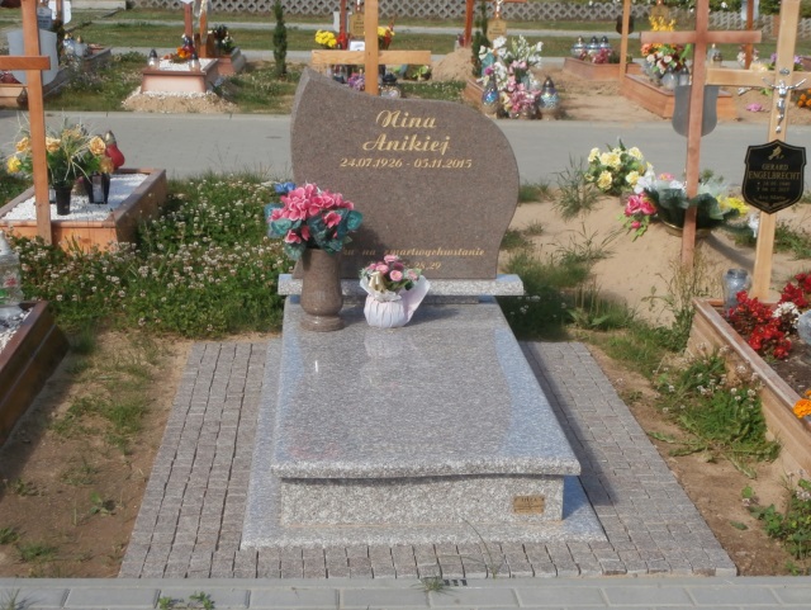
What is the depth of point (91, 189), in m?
6.790
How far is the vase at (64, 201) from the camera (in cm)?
650.0
